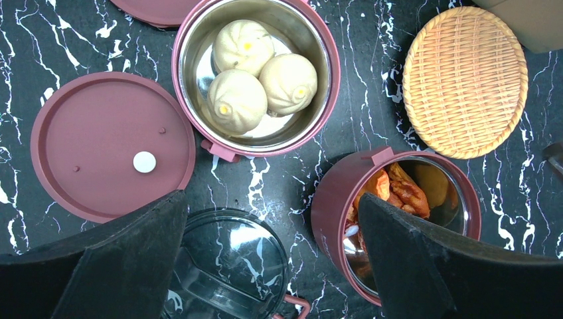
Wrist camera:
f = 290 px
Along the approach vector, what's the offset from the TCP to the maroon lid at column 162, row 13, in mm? 205 mm
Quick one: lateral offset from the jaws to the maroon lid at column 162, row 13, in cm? left: 11 cm
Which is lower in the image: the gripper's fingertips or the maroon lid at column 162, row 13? the gripper's fingertips
